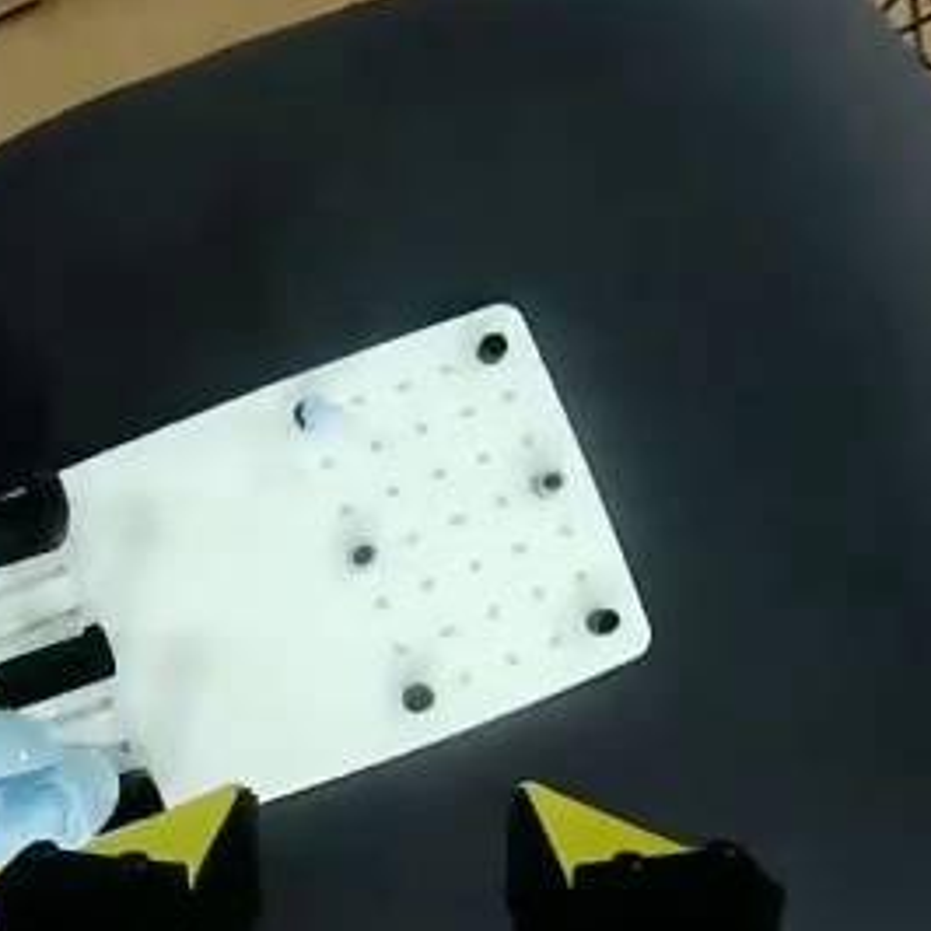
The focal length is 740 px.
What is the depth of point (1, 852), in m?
0.152
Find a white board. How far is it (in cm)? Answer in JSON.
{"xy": [288, 568], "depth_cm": 29.2}
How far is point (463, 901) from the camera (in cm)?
28.8
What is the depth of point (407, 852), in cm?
28.9
